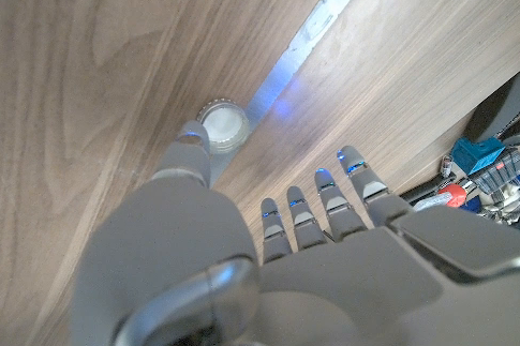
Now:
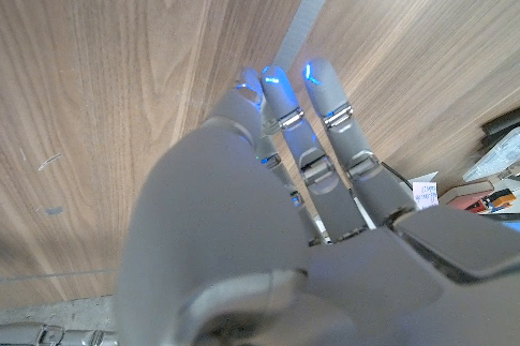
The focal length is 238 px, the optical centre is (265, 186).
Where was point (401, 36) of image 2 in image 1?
[347, 127]
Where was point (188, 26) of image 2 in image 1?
[124, 89]
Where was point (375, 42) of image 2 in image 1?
[325, 129]
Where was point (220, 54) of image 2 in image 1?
[164, 123]
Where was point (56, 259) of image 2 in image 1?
out of view
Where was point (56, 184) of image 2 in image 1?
out of view
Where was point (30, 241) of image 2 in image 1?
out of view
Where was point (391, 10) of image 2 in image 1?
[341, 105]
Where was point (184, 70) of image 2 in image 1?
[114, 136]
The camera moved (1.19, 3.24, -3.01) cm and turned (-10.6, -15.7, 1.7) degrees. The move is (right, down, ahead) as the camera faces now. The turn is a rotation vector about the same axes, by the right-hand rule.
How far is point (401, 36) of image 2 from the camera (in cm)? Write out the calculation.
Same point in image 1: (347, 127)
Lens distortion: small, but non-square pixels can throw off triangulation
Depth by eye ≈ 23.0 cm
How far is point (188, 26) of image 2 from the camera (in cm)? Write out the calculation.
Same point in image 1: (124, 89)
Lens distortion: small, but non-square pixels can throw off triangulation
Depth by eye ≈ 18.2 cm
